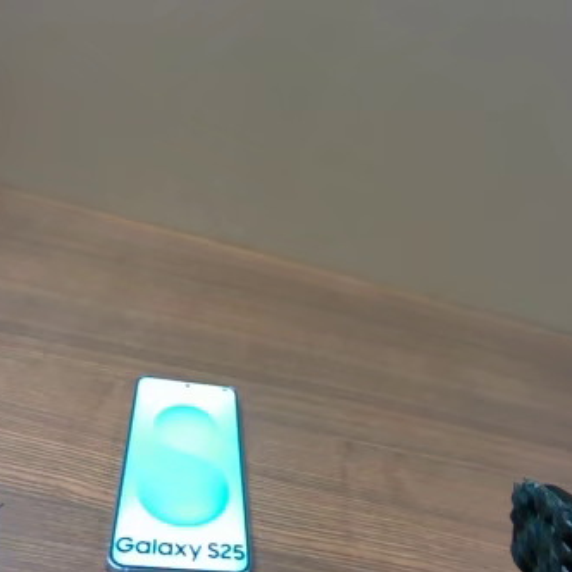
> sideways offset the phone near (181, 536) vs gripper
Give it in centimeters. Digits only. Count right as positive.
-4.1
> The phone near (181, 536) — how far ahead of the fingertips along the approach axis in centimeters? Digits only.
13.1
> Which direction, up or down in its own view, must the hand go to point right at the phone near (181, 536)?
down
